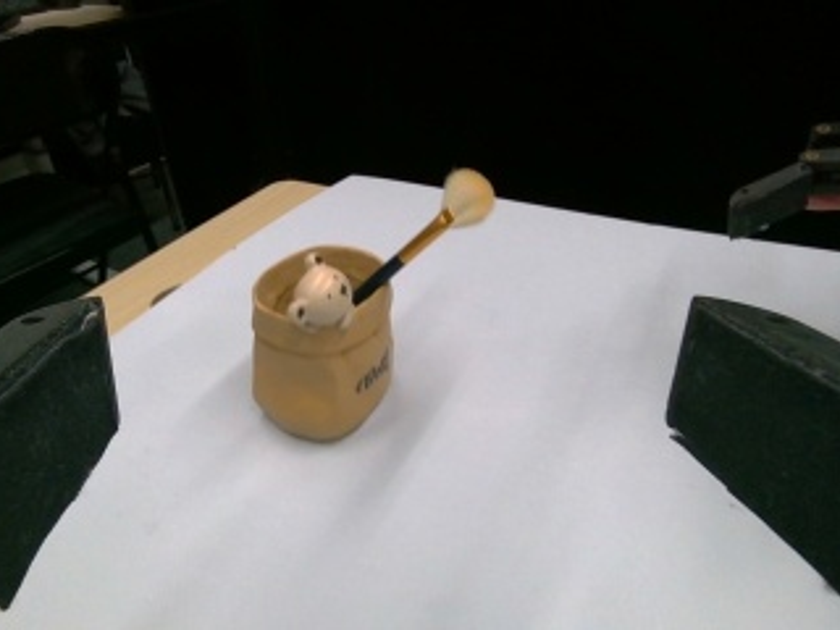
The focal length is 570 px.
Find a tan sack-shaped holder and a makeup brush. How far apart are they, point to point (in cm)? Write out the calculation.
Tan sack-shaped holder: pixel (321, 368), depth ≈ 28.2 cm
Makeup brush: pixel (468, 192), depth ≈ 25.4 cm
Difference across the image ≈ 10.5 cm
Depth difference = 28.2 - 25.4 = 2.8 cm
Total distance = √(difference across the image² + depth difference²) = √(10.5² + 2.8²) = 10.9 cm
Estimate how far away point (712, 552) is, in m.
0.248
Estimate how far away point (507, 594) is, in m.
0.237
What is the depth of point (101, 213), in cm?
111.6
